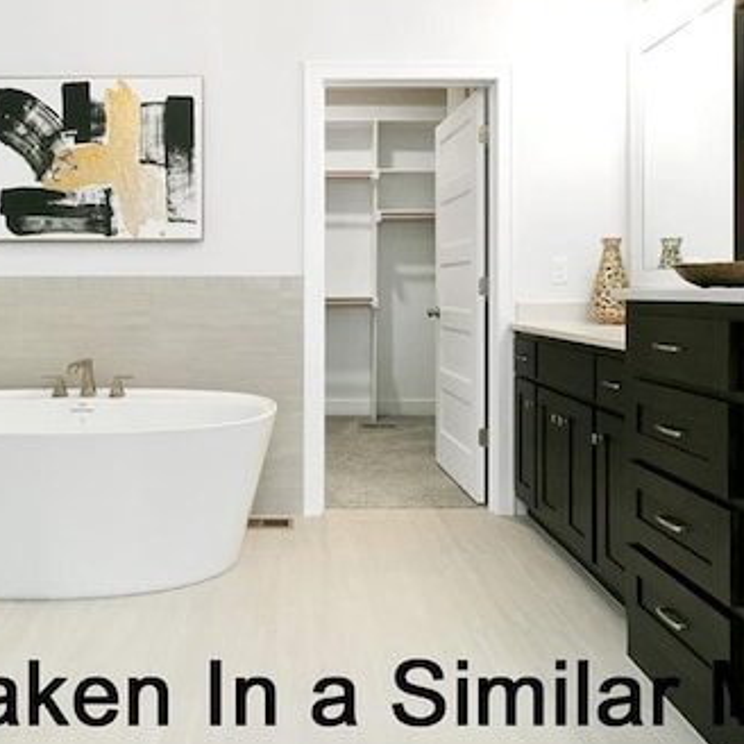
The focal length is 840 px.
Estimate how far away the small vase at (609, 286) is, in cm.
369.9
